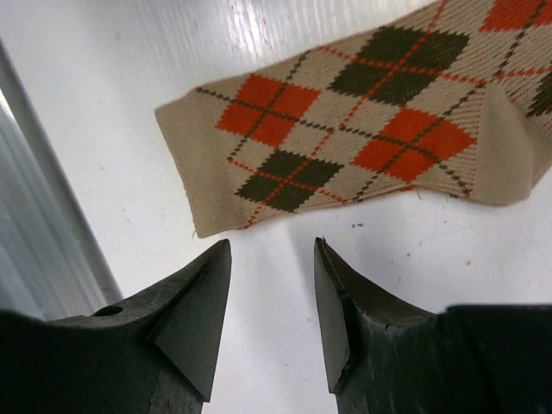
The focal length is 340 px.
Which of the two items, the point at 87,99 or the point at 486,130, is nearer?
the point at 486,130

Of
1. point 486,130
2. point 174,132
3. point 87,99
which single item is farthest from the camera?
point 87,99

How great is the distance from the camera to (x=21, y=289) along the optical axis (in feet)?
0.877

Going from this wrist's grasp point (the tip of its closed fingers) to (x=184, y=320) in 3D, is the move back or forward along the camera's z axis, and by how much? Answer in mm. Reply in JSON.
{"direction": "back", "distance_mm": 66}

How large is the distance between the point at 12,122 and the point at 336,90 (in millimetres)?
205

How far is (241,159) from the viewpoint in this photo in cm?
18.0

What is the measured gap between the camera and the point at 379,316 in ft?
0.229

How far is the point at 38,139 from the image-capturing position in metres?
0.216

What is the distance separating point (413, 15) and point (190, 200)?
0.134 m

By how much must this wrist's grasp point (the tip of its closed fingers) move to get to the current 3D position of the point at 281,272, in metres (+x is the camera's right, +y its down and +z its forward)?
(0.004, 0.024, 0.064)

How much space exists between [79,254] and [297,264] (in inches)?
6.31

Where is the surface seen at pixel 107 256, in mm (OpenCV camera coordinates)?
(-125, 36, 240)

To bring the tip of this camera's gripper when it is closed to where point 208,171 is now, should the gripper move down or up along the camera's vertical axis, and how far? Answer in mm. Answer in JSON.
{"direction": "up", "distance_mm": 37}

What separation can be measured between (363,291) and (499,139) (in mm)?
104

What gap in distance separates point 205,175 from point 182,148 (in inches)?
0.71

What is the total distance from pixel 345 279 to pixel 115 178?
175 mm

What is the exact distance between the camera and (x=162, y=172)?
20.5 cm

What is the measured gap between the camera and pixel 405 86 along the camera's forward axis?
0.150m

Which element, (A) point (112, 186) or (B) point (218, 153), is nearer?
(B) point (218, 153)

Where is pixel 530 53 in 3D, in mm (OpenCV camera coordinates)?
(100, -62, 136)

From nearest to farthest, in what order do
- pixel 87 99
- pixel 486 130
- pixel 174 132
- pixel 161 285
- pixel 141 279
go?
pixel 161 285
pixel 486 130
pixel 174 132
pixel 87 99
pixel 141 279

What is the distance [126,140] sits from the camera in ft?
0.665

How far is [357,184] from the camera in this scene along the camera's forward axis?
17.3 centimetres

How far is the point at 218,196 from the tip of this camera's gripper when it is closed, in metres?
0.050

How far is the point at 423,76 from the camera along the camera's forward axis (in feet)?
0.479

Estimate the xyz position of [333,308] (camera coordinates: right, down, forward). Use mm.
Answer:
(13, 28, 91)

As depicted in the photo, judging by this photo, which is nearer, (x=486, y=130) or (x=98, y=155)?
(x=486, y=130)
